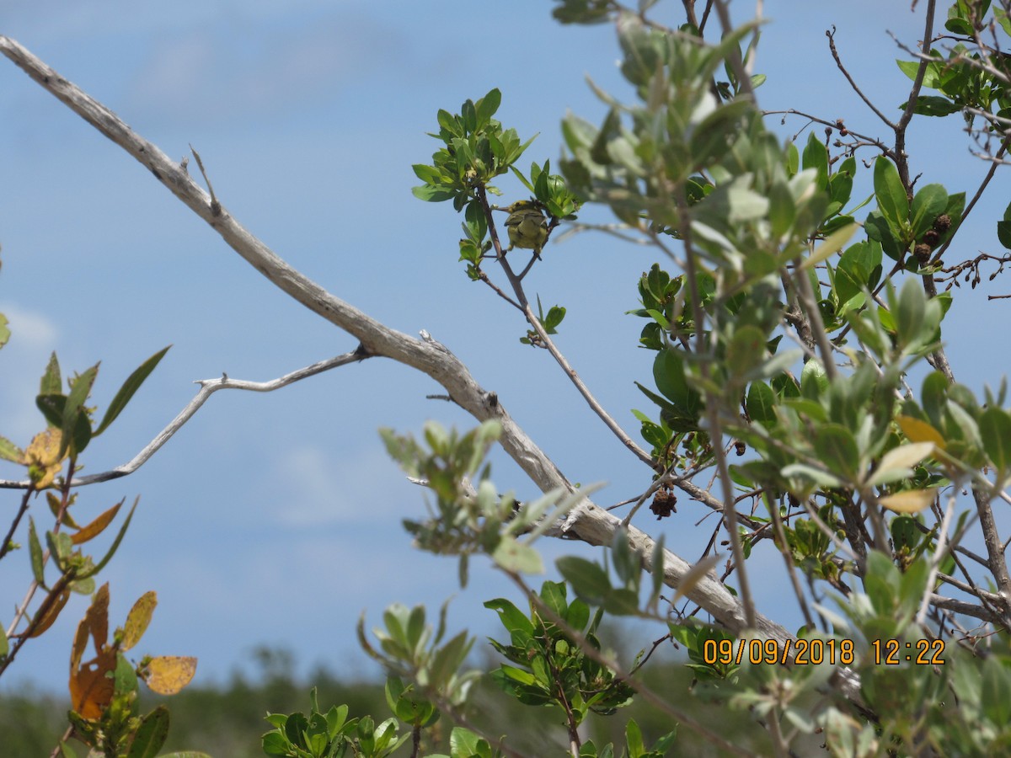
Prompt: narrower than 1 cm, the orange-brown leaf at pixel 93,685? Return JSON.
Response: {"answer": false}

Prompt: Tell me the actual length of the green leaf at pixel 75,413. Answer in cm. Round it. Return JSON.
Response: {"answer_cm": 6}

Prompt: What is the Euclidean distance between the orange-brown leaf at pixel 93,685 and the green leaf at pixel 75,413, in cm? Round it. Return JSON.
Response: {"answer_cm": 15}

